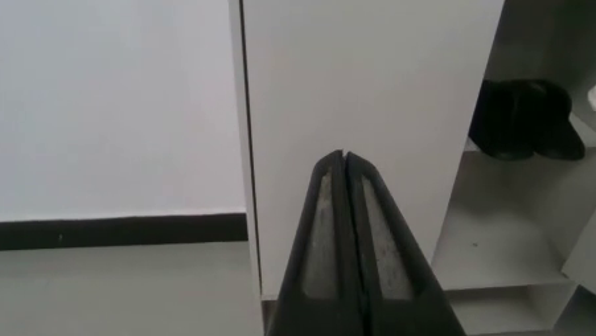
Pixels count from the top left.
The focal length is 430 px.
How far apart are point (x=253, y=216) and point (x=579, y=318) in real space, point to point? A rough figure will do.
Just about 27 inches.

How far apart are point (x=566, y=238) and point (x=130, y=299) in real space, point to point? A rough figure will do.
Just about 31 inches.

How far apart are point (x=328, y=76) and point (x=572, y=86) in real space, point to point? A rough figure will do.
Just about 19 inches.

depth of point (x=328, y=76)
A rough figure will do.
The camera is 17 inches from point (x=328, y=76).

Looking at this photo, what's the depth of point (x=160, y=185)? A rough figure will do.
That's 33 inches.

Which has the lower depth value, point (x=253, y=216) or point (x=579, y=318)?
Point (x=253, y=216) is the nearer one.

